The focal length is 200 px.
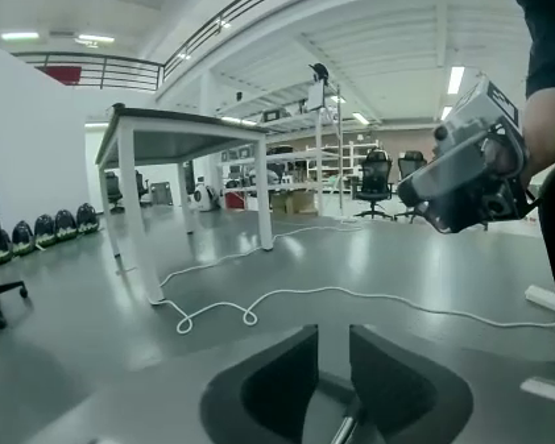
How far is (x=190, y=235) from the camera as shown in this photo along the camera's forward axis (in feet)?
6.227

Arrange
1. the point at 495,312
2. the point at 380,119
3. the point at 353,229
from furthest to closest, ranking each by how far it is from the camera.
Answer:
the point at 380,119 > the point at 353,229 > the point at 495,312

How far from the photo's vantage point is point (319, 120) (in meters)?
1.912

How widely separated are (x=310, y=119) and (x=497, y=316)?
2.273 metres

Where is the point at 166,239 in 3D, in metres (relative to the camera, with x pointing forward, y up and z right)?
(1.832, -0.150, -1.030)

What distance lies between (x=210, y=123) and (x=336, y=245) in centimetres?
95.7

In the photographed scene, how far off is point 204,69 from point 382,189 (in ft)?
11.369

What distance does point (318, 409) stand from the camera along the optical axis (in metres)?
0.306

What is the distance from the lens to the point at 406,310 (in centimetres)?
52.0

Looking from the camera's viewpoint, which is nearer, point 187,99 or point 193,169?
point 187,99

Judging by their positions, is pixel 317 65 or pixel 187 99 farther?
pixel 187 99

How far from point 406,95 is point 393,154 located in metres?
1.738

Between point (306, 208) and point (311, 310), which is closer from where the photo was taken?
point (311, 310)

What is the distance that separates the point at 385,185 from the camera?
109.76 inches

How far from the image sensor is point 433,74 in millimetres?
2349

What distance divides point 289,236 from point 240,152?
72.69 inches

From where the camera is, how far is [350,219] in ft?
6.112

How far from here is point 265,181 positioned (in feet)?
3.962

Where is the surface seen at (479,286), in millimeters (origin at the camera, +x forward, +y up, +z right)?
(498, -262, 774)

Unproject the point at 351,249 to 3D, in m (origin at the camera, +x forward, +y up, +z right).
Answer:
(1.098, -0.164, 0.426)

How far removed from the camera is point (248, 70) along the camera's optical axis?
10.629ft

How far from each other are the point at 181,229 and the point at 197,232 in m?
0.339

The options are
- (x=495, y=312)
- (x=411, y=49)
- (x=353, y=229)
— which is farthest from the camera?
(x=411, y=49)
